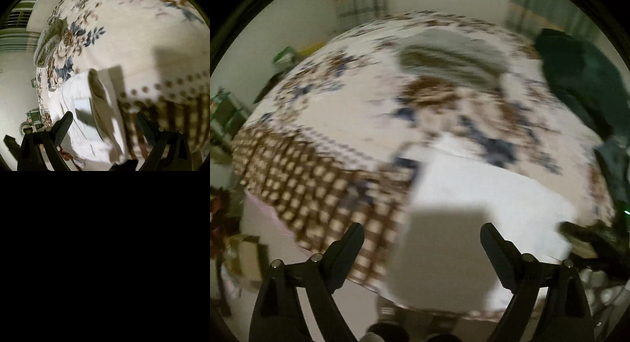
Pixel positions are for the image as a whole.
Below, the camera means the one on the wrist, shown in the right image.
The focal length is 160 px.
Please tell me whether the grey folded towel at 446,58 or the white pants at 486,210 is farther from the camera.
The grey folded towel.

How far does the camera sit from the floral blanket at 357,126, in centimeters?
30.7 centimeters.

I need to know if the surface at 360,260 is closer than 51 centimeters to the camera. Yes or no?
Yes.

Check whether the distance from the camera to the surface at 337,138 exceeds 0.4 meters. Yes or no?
No.

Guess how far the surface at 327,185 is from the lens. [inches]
10.0 inches.

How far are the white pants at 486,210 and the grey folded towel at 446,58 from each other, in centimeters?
36.0 centimeters.

